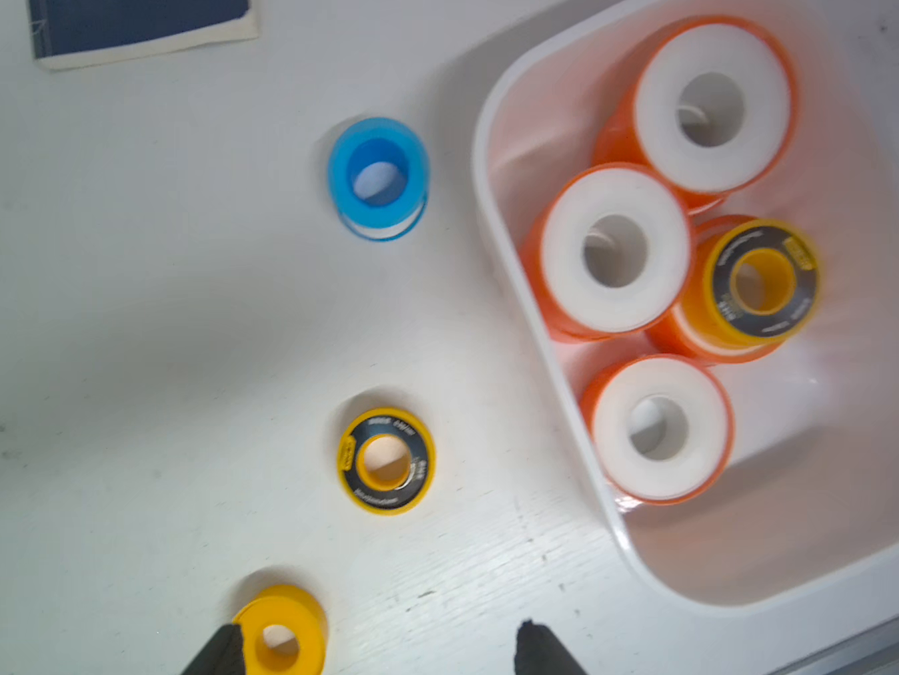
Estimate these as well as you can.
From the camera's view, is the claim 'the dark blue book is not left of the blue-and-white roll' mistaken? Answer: Yes.
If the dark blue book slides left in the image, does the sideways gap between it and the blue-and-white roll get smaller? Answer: No.
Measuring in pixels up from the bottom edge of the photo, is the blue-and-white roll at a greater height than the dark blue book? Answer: No.
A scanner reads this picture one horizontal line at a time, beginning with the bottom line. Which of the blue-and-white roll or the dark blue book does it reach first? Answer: The blue-and-white roll.
